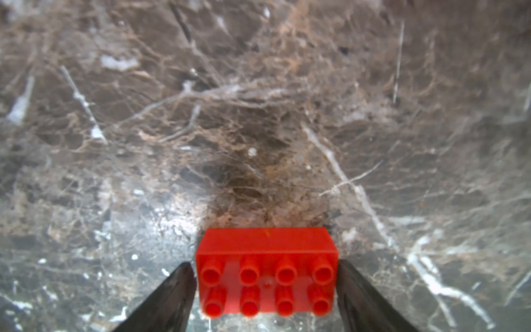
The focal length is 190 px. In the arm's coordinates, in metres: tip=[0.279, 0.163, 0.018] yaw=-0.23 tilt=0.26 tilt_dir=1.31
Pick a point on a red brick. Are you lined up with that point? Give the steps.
Red brick: at (266, 273)
Going straight down, the gripper lands at: (265, 271)
Offset right in the picture: about 0.000 m
Offset up in the picture: about 0.007 m
Picture right, in the arm's axes = (cos(yaw), sin(yaw)) = (cos(-0.23), sin(-0.23)) = (0.974, -0.228)
Picture up, in the arm's axes = (-sin(yaw), cos(yaw)) = (0.228, 0.974)
Move = offset right * picture right + offset up * picture up = 0.000 * (0.974, -0.228) + 0.007 * (0.228, 0.974) = (0.002, 0.007) m
Target = tip + move = (0.279, 0.163) + (0.002, 0.007) = (0.281, 0.170) m
Length of the move = sqrt(0.002^2 + 0.007^2) = 0.007 m
Lined up (within 0.02 m)? 0.007 < 0.02, so yes
